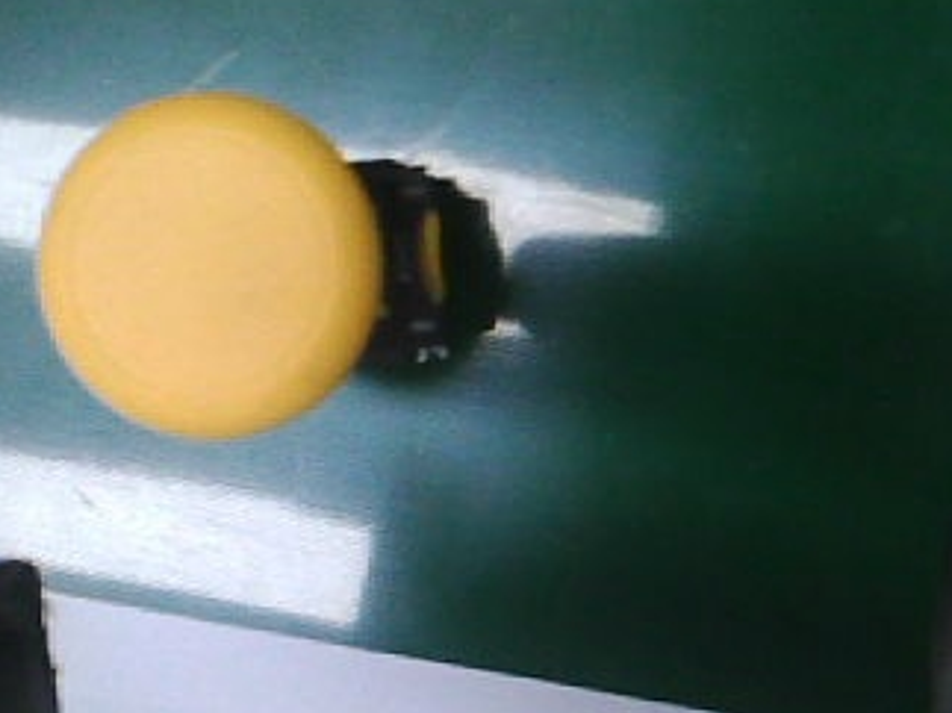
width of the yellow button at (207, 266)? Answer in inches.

About 1.3 inches.

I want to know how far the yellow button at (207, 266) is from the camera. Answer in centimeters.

About 13.5 centimeters.

